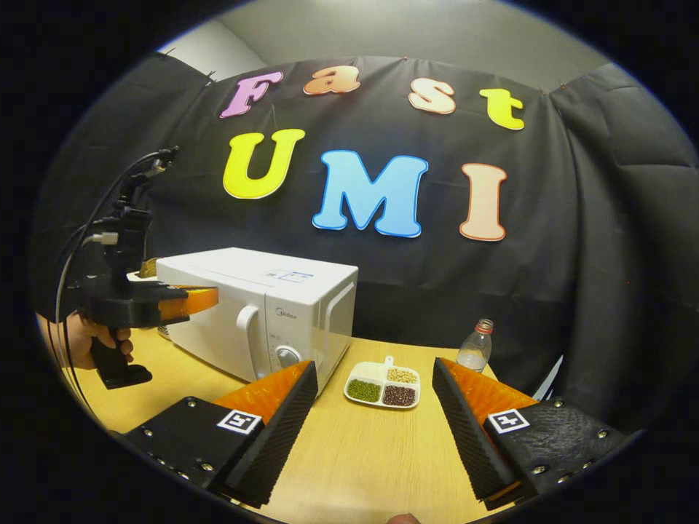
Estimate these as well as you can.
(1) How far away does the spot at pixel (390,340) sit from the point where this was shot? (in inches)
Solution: 28.1 inches.
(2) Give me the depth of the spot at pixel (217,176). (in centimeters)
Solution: 77.9 centimeters.
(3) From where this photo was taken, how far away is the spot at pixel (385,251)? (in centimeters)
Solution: 69.3 centimeters.
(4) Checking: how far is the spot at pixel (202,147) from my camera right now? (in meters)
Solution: 0.780 meters.
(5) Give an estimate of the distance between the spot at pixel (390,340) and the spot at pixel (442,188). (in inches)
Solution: 22.8 inches.
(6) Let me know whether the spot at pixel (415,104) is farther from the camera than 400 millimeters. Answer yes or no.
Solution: Yes.
